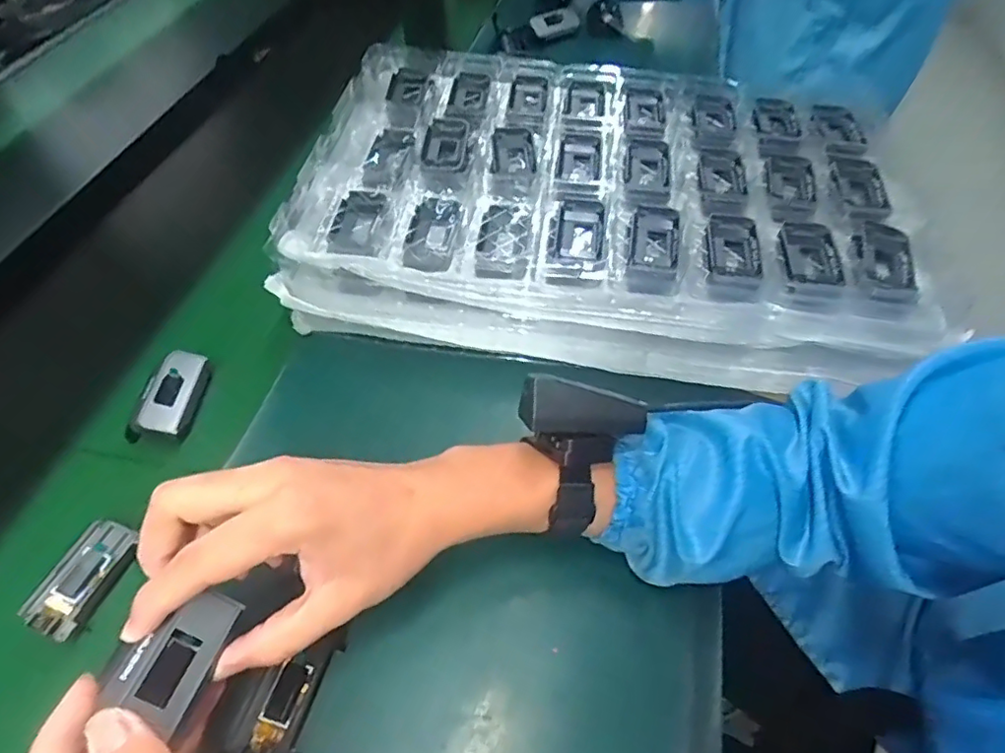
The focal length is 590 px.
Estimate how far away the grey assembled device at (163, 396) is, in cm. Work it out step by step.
Edge pixels: (176, 350), (135, 442)
Real span ~ 7.9 cm
Span in pixels = sqrt((176 - 135)**2 + (442 - 350)**2) = 101 px
Distance = focal length * real span / span in pixels = 590 * 7.9 / 101 = 46.1 cm
